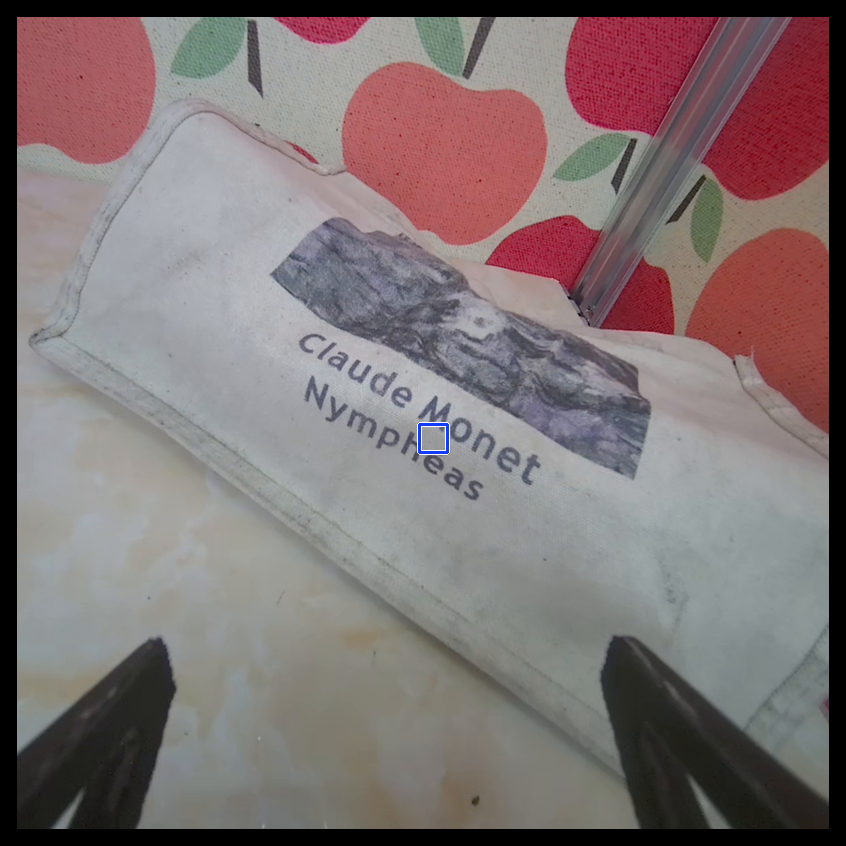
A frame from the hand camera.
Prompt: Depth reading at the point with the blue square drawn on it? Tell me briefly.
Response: 6.9 inches from the camera.

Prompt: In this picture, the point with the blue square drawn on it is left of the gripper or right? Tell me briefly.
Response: Right, judging by the image.

